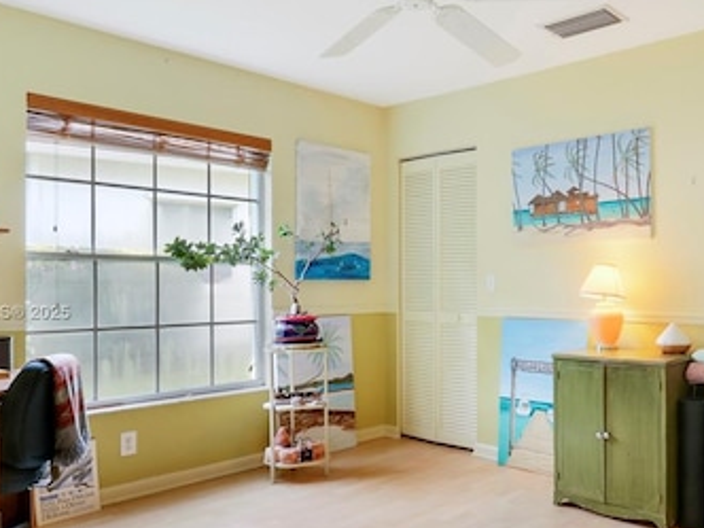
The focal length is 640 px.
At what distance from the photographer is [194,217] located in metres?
4.43

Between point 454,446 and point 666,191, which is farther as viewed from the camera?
point 454,446

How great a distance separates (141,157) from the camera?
4.23 meters

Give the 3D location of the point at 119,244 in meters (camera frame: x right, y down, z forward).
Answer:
(-1.32, -0.10, 4.15)

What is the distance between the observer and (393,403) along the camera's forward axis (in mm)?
5208

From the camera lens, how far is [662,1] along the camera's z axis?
3.05m

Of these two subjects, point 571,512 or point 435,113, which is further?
point 435,113

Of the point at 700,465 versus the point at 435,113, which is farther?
the point at 435,113

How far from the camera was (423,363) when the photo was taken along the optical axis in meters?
4.98

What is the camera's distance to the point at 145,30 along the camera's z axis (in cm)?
397

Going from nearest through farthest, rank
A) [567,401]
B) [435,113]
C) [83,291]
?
[567,401], [83,291], [435,113]

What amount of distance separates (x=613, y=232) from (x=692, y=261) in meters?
0.53

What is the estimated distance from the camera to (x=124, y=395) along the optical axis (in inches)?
162

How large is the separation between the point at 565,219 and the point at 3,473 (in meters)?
3.23

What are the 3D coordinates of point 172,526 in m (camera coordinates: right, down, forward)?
(-0.89, 1.37, 3.43)

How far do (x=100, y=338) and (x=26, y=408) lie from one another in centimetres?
122

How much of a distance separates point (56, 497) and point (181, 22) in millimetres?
2631

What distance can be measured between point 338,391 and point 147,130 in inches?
84.8

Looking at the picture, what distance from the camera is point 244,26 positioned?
377 cm

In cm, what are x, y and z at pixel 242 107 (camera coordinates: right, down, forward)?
(-67, -103, 456)

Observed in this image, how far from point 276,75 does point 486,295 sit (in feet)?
6.85

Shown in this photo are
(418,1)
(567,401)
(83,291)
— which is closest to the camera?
(418,1)

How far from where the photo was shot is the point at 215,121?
4435 millimetres
